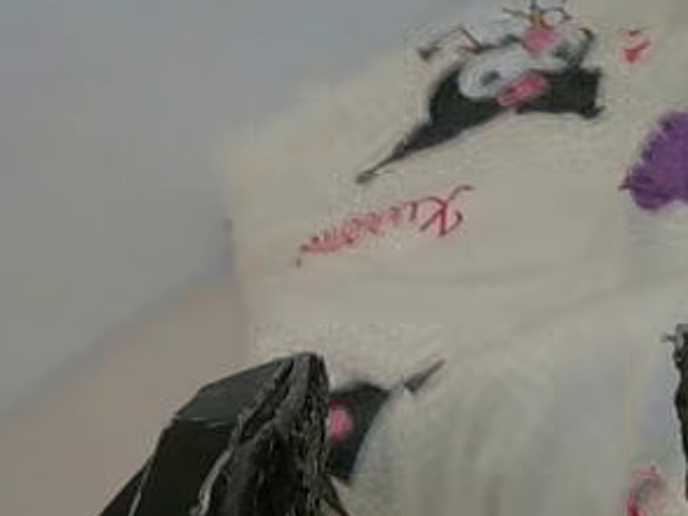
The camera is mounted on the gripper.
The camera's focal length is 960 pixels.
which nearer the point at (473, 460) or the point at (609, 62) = the point at (473, 460)
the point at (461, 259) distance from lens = 22.7 inches
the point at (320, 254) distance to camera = 26.9 inches
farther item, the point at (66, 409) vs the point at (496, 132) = the point at (66, 409)
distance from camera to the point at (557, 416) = 14.2 inches
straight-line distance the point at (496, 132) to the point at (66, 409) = 17.3 inches
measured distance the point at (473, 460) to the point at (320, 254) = 12.4 inches
